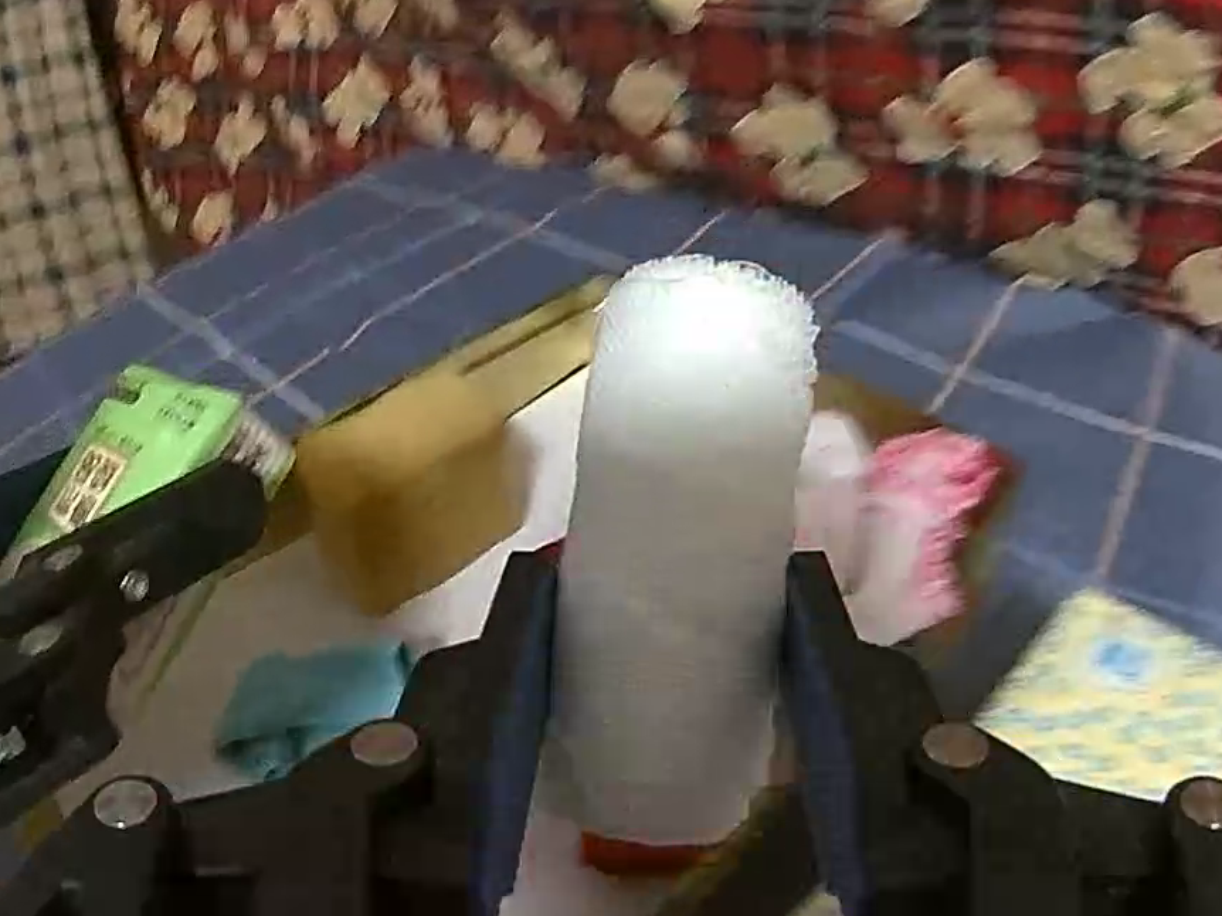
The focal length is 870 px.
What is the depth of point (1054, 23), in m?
0.350
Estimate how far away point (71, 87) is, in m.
0.783
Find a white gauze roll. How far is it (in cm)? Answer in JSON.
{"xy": [701, 383], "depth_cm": 11.1}
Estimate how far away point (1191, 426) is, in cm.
33.5
